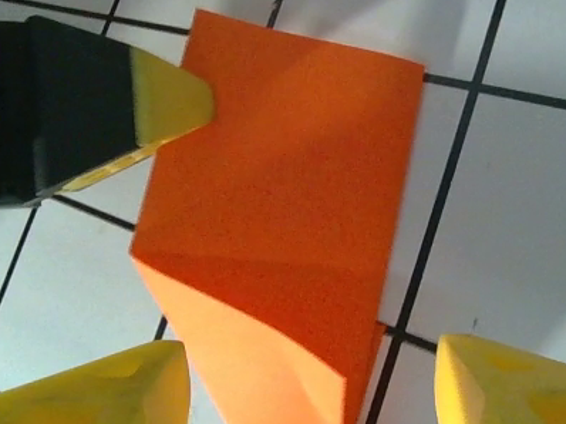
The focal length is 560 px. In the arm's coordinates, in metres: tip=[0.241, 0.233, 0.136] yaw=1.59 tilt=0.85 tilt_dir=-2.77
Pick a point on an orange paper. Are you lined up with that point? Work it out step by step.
Orange paper: pixel (270, 215)
Going straight down, the gripper lands at: (437, 353)
Gap right in the picture ≈ -0.052 m
Gap up in the picture ≈ 0.051 m
Picture right, in the arm's axes = (cos(yaw), sin(yaw)) = (cos(1.59), sin(1.59)) = (-0.019, 1.000)
Picture up, in the arm's axes = (-sin(yaw), cos(yaw)) = (-1.000, -0.019)
Move = gap right × picture right + gap up × picture up = -0.052 × (-0.019, 1.000) + 0.051 × (-1.000, -0.019) = (-0.050, -0.053) m
Goal = tip + move = (0.241, 0.233) + (-0.050, -0.053) = (0.191, 0.180) m
Distance to move = √((-0.050)² + (-0.053)²) = 0.073 m
Lined up (within 0.02 m)? 0.073 ≥ 0.02, so no
